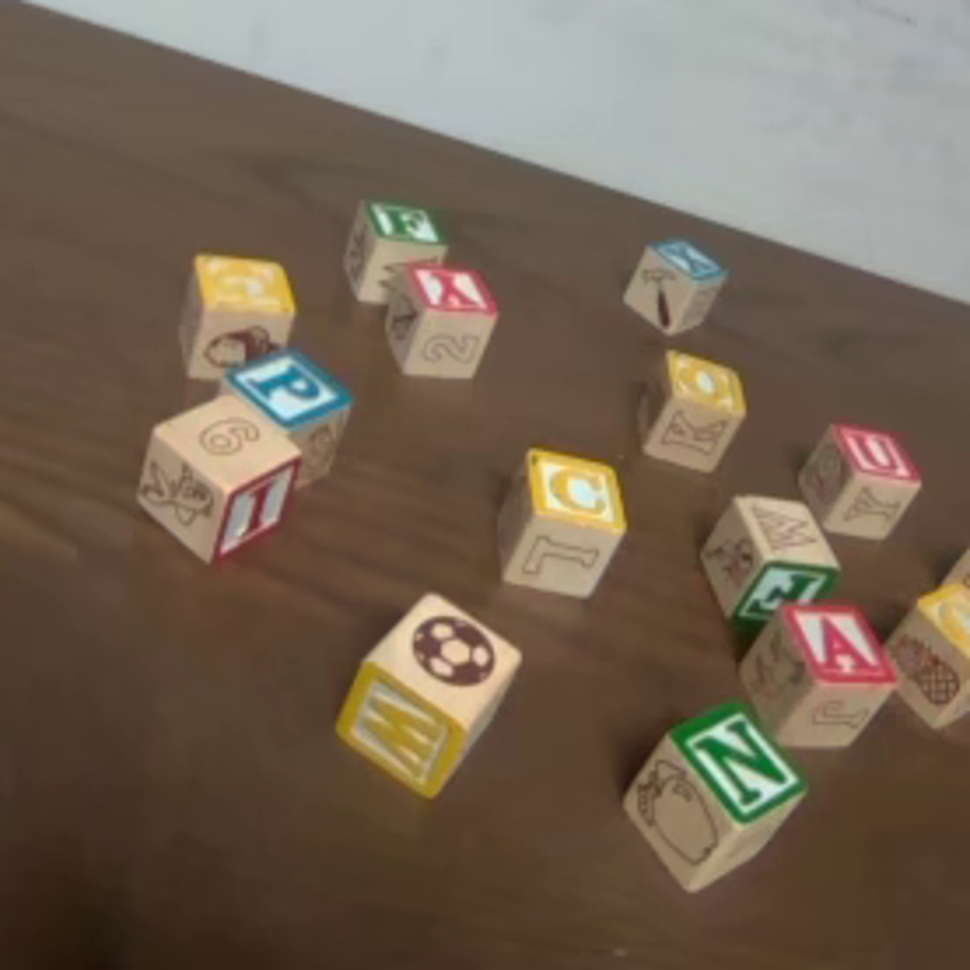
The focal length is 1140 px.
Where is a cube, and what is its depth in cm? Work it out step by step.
Pixel: (435, 674)
Endpoints: (379, 764), (475, 621)
Size in the image = sqrt((475 - 379)^2 + (764 - 621)^2) = 172 px
Actual size ≈ 4.1 cm
Depth = focal length * actual size / size in the image = 1140 * 4.1 / 172 = 27.2 cm
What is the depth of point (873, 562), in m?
0.43
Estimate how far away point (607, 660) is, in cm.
33.8
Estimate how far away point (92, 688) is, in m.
0.27
